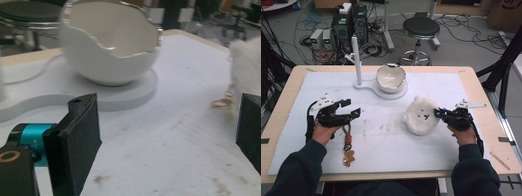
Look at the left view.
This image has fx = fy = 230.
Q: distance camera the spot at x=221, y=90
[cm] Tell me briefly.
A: Maybe 38.5cm.
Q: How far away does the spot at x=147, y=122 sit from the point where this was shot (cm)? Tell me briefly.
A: Somewhere near 28.0cm.
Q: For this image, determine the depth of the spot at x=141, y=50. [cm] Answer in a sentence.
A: I'd say 34.5cm.
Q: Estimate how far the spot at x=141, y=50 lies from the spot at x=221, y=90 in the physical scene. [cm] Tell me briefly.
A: Estimated: 16.0cm.
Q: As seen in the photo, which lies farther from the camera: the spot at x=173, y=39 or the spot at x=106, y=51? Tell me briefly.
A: Probably the spot at x=173, y=39.
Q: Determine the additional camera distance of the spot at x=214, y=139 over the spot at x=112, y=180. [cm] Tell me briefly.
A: Estimated 6.6cm.
